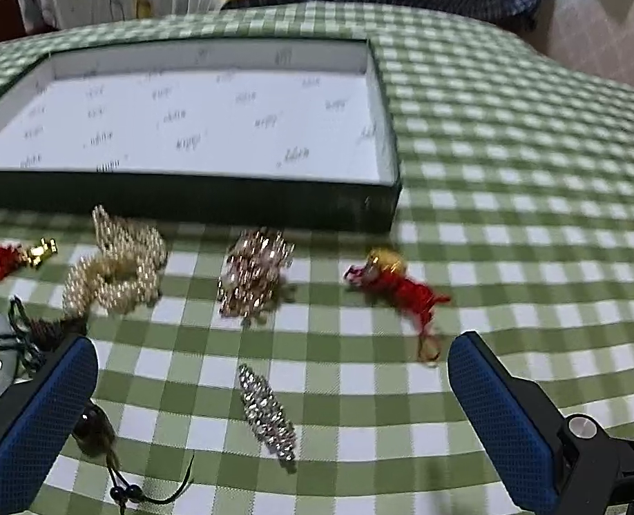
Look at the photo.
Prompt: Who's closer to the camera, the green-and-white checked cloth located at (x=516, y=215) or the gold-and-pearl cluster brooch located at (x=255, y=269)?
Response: gold-and-pearl cluster brooch

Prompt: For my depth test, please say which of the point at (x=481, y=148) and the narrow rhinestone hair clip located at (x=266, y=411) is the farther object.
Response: point at (x=481, y=148)

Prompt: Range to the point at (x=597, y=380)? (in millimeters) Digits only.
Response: 168

